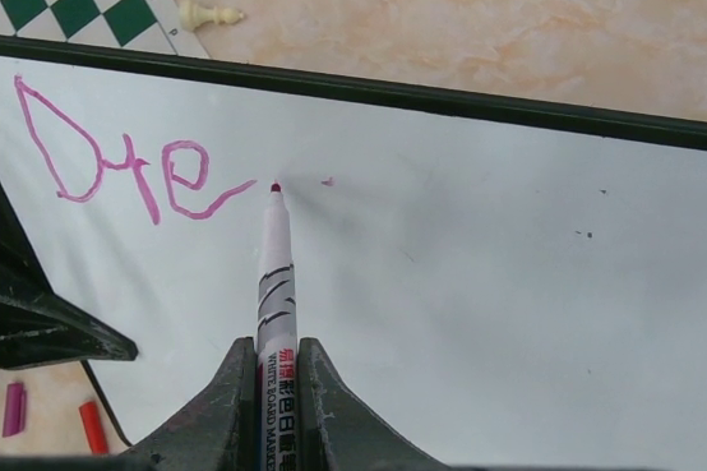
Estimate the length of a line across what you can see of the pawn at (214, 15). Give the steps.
True size ≈ 5.0 cm
Opposite edges: (180, 15), (244, 15)
Size in pixels = 244 - 180 = 64 px
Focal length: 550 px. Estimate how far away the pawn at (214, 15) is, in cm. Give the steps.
Depth = focal length × true size / size in pixels = 550 × 5.0 / 64 = 43.0 cm
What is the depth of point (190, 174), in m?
0.192
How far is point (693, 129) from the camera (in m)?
0.137
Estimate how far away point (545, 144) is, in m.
0.151
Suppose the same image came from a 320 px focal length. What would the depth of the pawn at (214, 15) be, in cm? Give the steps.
Depth = focal length × true size / size in pixels = 320 × 5.0 / 64 = 25.0 cm
